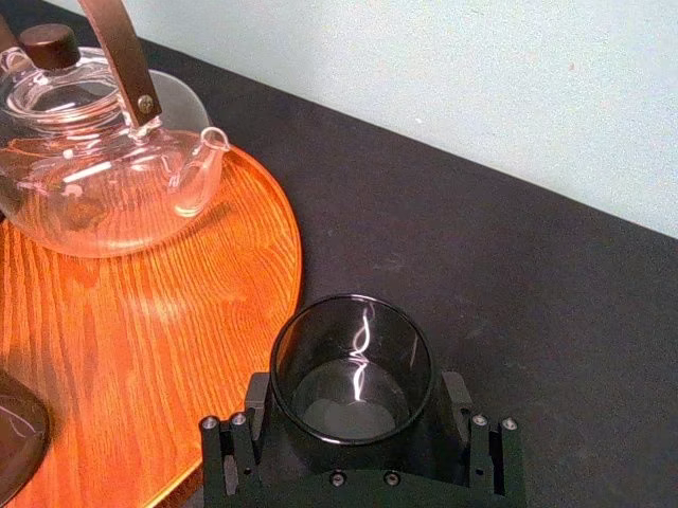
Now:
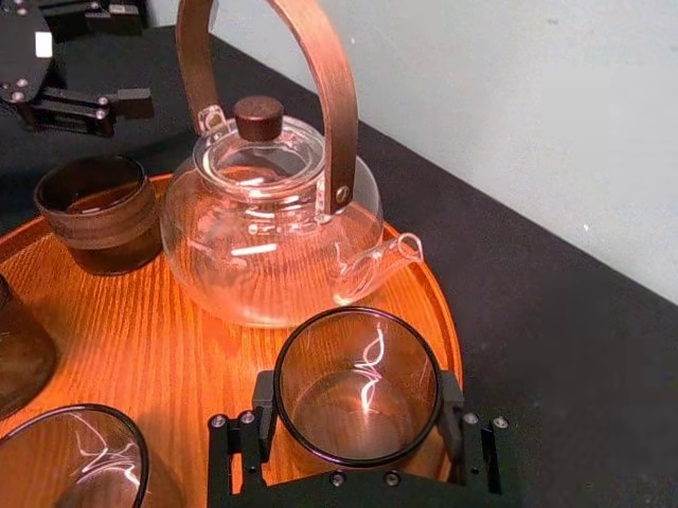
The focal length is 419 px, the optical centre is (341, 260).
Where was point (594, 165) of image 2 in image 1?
[405, 61]
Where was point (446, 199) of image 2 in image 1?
[295, 122]
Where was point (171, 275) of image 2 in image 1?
[21, 232]
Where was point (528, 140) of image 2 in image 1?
[350, 50]
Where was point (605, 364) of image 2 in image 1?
[433, 226]
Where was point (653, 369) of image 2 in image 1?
[471, 223]
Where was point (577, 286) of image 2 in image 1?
[411, 172]
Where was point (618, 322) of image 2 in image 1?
[444, 193]
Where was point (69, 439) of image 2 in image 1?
out of view
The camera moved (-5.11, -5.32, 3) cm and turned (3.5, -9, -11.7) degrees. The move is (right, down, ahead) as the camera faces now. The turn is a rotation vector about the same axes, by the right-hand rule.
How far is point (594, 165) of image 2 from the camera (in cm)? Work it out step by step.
In image 1: (405, 61)
Lens distortion: small
Without the rotation = (405, 61) rotated by (-3.5, 9, 11.7) degrees = (509, 107)
Shift in x = 509 - 594 = -85 px
Pixels from centre = 509 - 341 = 168 px
Depth = (focal length · move right - pixels from centre · move ahead) / shift = (419 · (-5.11) - 168 · 3) / (-85) = (-2141.09 - 504) / (-85) = -2645.09 / (-85) = 31.1 cm
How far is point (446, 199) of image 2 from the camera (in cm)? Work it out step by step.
In image 1: (295, 122)
Lens distortion: small
Without the rotation = (295, 122) rotated by (-3.5, 9, 11.7) degrees = (387, 150)
Shift in x = 387 - 446 = -59 px
Pixels from centre = 387 - 341 = 46 px
Depth = (focal length · move right - pixels from centre · move ahead) / shift = (419 · (-5.11) - 46 · 3) / (-59) = (-2141.09 - 138) / (-59) = -2279.09 / (-59) = 38.6 cm
